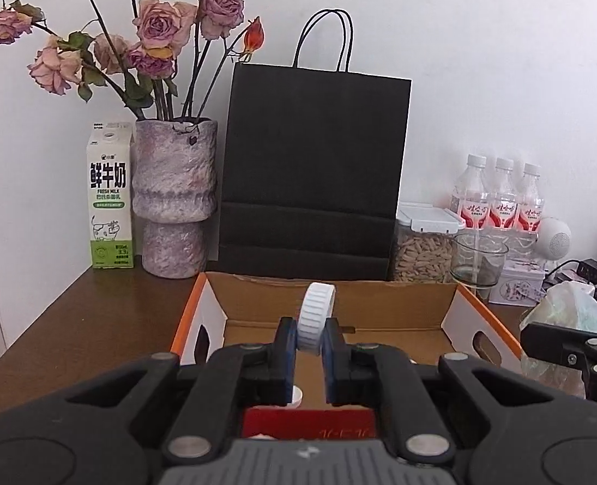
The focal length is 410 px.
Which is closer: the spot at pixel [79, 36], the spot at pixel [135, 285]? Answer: The spot at pixel [79, 36], it seems.
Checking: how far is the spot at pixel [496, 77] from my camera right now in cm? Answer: Depth: 61.9 centimetres.
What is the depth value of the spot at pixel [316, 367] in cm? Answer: Roughly 43.2 centimetres from the viewpoint.
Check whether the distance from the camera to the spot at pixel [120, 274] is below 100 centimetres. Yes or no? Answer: yes
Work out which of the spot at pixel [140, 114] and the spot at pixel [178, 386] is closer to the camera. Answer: The spot at pixel [178, 386], by the look of it.
